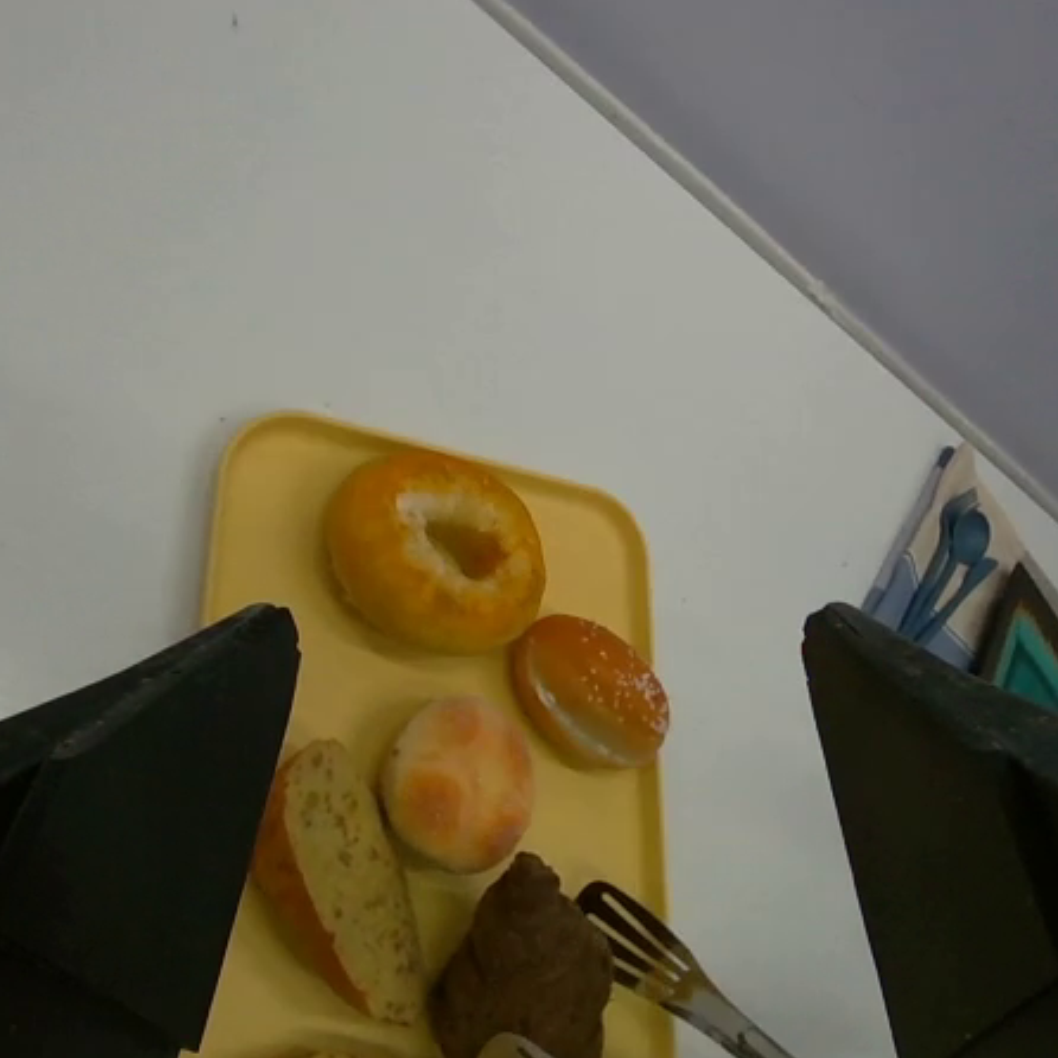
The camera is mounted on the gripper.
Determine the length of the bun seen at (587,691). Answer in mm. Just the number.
80
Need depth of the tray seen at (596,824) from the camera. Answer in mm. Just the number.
425
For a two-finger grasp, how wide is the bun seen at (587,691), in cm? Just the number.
5.5
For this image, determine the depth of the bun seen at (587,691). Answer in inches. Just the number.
15.8
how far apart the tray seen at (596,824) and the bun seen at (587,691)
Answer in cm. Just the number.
7.0
